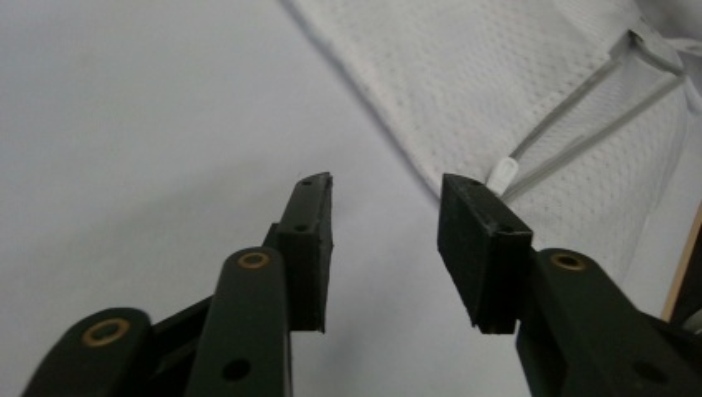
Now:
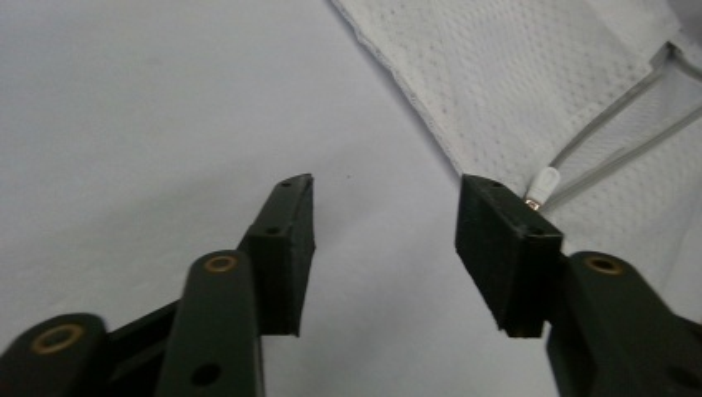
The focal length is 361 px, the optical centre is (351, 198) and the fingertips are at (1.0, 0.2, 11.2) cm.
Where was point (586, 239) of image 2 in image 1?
[546, 228]
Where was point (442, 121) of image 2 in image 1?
[397, 114]
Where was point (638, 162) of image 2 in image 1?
[596, 150]
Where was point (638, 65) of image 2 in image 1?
[597, 53]
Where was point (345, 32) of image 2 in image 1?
[295, 27]
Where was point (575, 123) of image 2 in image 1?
[536, 112]
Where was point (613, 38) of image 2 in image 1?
[573, 27]
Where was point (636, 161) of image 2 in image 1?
[594, 148]
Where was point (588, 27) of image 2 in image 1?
[548, 16]
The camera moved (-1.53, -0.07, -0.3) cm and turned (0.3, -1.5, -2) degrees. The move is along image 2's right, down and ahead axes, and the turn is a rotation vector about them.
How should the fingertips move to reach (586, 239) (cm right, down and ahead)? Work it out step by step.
Match in image 1: (546, 228)
Lens distortion: small
With the camera's turn undone = (546, 228) rotated by (-0.3, 1.5, 2) degrees = (557, 237)
Shift in x = 557 - 586 = -29 px
Pixels from centre = 557 - 351 = 206 px
Depth = (focal length * move right - pixels from centre * move ahead) / shift = (361 * (-1.53) - 206 * (-0.3)) / (-29) = (-552.33 - (-61.8)) / (-29) = -490.53 / (-29) = 16.9 cm
Right of the camera ~ 11.2 cm
Down from the camera ~ 1.9 cm
Offset = (right, down, depth) - fingertips = (11.2, 1.9, 16.9) - (1.0, 0.2, 11.2) = (10.2, 1.7, 5.7) cm
If I closed now, would that point be between the fingertips? no
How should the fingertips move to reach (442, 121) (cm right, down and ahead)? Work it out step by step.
Match in image 1: (397, 114)
Lens distortion: small
With the camera's turn undone = (397, 114) rotated by (-0.3, 1.5, 2) degrees = (409, 118)
Shift in x = 409 - 442 = -33 px
Pixels from centre = 409 - 351 = 58 px
Depth = (focal length * move right - pixels from centre * move ahead) / shift = (361 * (-1.53) - 58 * (-0.3)) / (-33) = (-552.33 - (-17.4)) / (-33) = -534.93 / (-33) = 16.2 cm
Right of the camera = (x - centre x) * depth / focal length = (442 - 351) * 16.2 / 361 = 4.1 cm
Down from the camera = (y - centre y) * depth / focal length = (121 - 198) * 16.2 / 361 = -3.5 cm
Offset = (right, down, depth) - fingertips = (4.1, -3.5, 16.2) - (1.0, 0.2, 11.2) = (3.1, -3.7, 5.0) cm
If I closed now, would that point be between the fingertips? no
